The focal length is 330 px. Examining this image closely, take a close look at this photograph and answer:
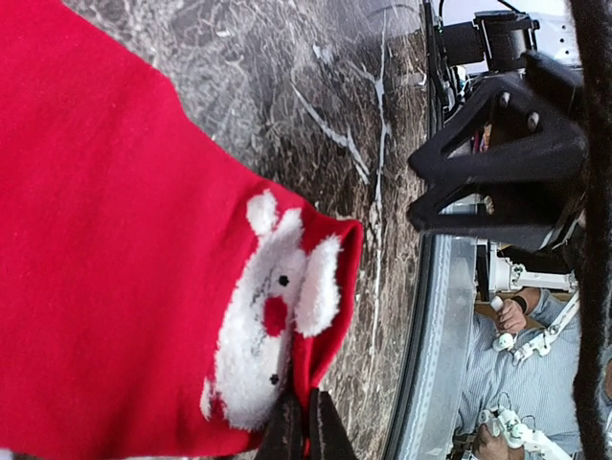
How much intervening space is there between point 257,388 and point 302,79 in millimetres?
109

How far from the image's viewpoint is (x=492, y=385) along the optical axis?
0.773 m

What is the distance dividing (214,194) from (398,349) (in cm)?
18.4

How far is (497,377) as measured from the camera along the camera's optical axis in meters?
0.780

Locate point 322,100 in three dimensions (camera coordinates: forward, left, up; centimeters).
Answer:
(13.2, -0.7, 5.5)

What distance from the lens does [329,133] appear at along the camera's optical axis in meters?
0.136

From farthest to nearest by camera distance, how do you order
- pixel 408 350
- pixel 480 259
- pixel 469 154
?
1. pixel 480 259
2. pixel 408 350
3. pixel 469 154

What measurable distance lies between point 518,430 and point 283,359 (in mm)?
1002

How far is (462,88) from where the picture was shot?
44.9 centimetres

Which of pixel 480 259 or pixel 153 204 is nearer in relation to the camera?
pixel 153 204

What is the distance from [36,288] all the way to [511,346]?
1.065 metres

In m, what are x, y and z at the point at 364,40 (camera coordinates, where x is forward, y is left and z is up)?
(0.179, -0.037, 0.117)

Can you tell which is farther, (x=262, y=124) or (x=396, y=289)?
(x=396, y=289)

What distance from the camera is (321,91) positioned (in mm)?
131

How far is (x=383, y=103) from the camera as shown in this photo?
7.79 inches

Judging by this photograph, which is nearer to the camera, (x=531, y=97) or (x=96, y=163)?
(x=96, y=163)

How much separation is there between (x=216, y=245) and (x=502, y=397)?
102.2 centimetres

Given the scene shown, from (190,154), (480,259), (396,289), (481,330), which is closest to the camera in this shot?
(190,154)

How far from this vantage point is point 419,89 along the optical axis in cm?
29.1

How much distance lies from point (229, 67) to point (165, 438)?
3.94 inches

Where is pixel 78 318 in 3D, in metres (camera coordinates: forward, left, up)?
(0.048, 0.041, -0.016)

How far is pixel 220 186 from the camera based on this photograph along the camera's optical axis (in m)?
0.078

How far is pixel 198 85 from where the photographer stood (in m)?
0.079
